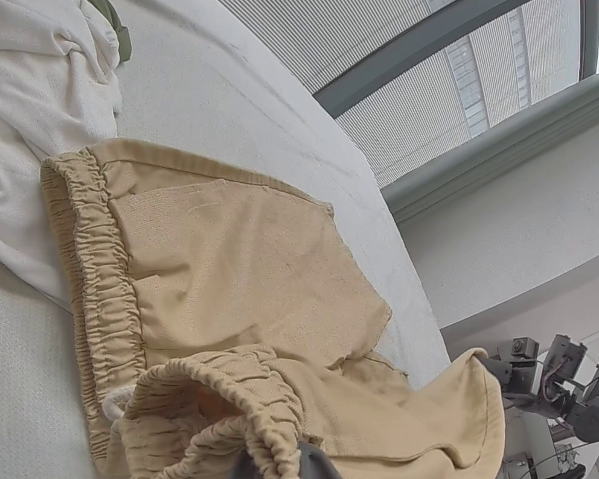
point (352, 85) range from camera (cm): 138.6
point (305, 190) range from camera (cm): 52.9
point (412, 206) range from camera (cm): 199.9
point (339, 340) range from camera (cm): 32.3
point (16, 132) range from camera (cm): 12.6
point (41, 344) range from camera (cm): 11.6
